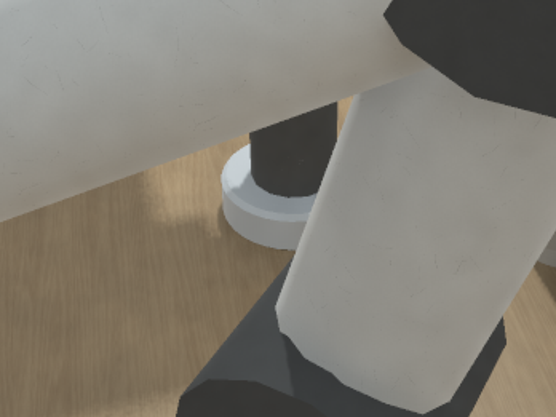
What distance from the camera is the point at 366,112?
0.986 feet

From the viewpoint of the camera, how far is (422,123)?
0.922 ft

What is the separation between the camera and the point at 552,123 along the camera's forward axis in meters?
0.268

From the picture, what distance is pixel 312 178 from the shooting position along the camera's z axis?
30.35 inches

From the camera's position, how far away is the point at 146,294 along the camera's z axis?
749 mm

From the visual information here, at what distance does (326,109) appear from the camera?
74.2 cm

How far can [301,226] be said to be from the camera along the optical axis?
765 millimetres

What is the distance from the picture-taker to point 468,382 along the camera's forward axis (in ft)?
1.308
